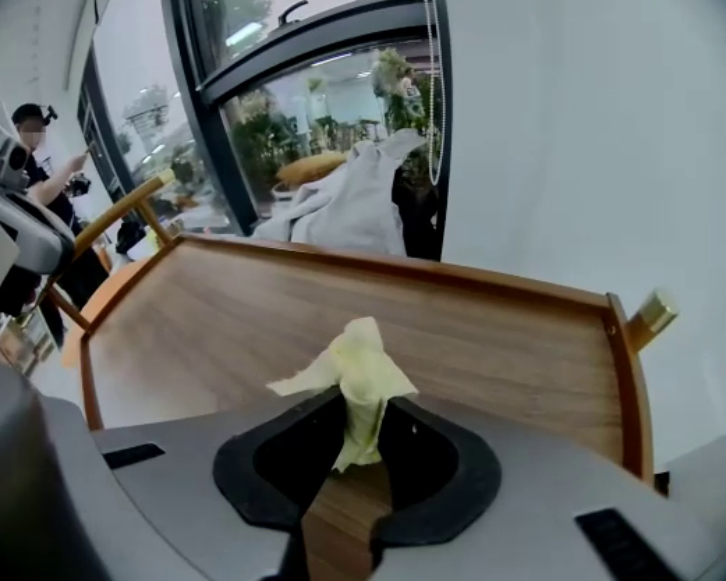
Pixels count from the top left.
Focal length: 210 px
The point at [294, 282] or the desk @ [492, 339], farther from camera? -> point at [294, 282]
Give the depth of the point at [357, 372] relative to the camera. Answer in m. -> 0.101
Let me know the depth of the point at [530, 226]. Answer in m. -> 0.263
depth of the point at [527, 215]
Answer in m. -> 0.254
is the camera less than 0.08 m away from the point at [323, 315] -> no
